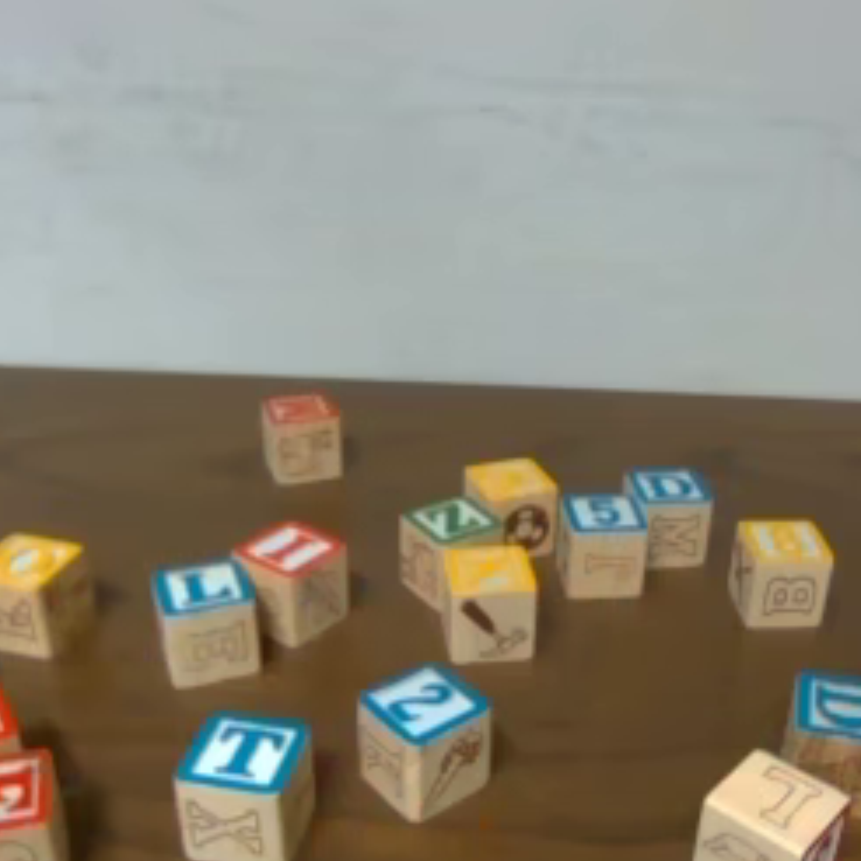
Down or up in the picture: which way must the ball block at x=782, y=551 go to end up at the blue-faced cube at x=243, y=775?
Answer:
down
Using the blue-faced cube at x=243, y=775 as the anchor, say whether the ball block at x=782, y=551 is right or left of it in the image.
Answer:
right
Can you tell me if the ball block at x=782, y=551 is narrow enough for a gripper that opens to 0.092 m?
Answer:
yes
